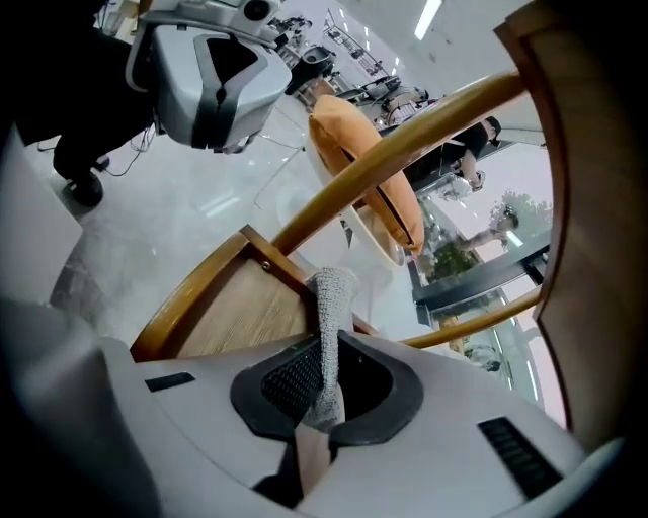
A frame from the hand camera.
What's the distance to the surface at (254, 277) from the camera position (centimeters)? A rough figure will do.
10
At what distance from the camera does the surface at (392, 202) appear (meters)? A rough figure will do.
0.33
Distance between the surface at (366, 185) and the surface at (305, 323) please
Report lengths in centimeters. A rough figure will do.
11
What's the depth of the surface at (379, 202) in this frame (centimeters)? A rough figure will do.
34
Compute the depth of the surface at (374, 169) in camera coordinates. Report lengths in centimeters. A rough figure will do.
7
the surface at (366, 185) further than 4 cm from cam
Yes
